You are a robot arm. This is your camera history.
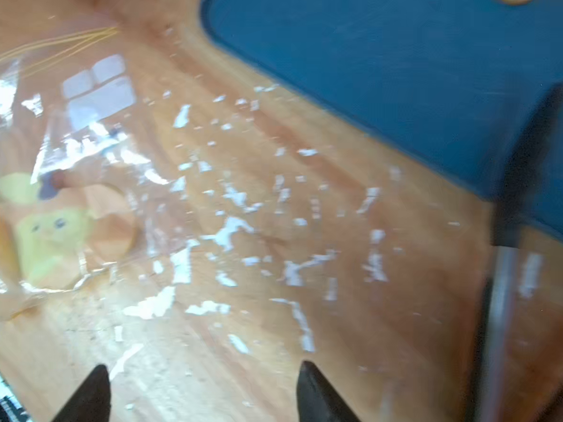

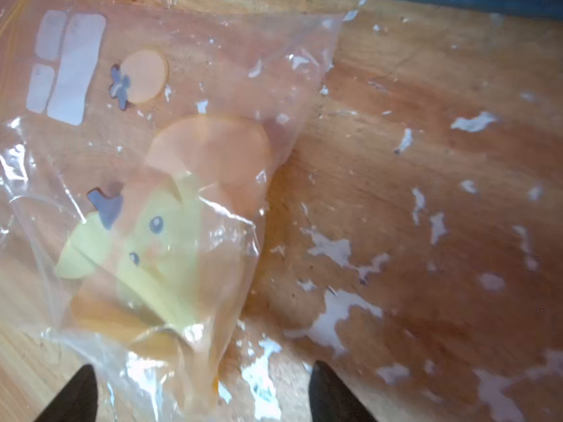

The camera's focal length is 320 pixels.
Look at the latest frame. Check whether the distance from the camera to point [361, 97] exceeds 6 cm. yes
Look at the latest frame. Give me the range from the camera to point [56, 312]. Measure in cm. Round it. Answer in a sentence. Relative to the camera, point [56, 312] sits at a depth of 16 cm.
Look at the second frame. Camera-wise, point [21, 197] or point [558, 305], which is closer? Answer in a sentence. Of the two, point [21, 197] and point [558, 305], the one nearest the camera is point [558, 305].
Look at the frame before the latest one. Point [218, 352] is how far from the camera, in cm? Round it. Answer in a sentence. The camera sees point [218, 352] at a depth of 22 cm.
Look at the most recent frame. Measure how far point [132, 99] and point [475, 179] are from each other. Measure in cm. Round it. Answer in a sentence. The straight-line distance between point [132, 99] and point [475, 179] is 15 cm.
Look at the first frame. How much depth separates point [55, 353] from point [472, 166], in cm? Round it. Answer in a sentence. Relative to the camera, point [472, 166] is deeper than point [55, 353] by 5 cm.
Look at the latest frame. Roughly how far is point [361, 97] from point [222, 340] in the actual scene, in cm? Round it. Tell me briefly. Straight-line distance, point [361, 97] to point [222, 340]: 10 cm.
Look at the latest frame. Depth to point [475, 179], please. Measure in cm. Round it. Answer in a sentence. Looking through the camera, point [475, 179] is about 13 cm away.
